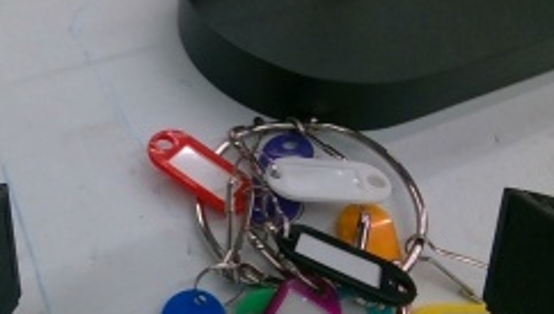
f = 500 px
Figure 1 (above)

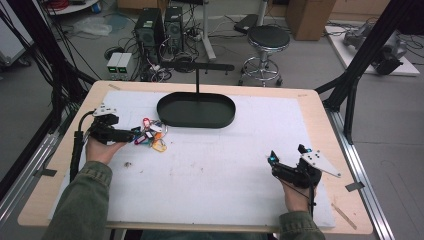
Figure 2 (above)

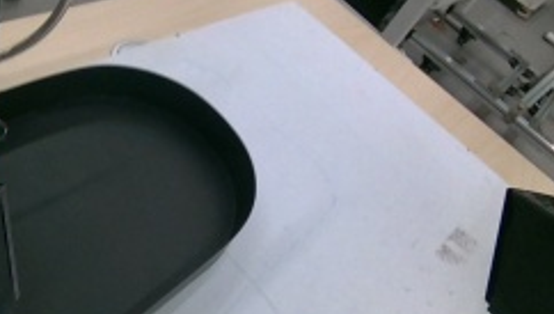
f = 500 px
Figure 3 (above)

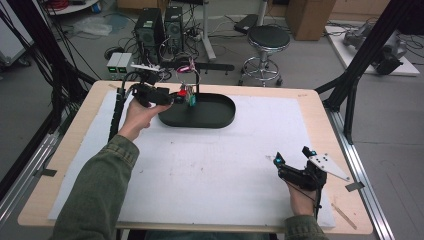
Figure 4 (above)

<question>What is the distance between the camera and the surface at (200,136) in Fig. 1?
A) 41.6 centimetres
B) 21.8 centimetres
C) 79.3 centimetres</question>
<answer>B</answer>
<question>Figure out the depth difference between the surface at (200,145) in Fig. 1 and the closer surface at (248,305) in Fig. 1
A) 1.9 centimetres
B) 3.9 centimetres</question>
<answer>B</answer>
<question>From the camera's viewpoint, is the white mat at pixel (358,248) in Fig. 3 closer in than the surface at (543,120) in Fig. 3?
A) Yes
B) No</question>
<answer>A</answer>
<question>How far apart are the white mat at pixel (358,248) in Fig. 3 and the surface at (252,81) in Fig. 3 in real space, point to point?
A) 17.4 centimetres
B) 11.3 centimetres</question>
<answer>A</answer>
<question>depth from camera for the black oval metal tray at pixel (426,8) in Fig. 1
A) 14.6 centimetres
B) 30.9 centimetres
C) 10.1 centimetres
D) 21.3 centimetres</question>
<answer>B</answer>
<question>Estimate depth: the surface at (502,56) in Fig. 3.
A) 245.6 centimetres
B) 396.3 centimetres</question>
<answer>A</answer>
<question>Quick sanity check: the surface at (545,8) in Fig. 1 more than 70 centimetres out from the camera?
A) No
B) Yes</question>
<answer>A</answer>
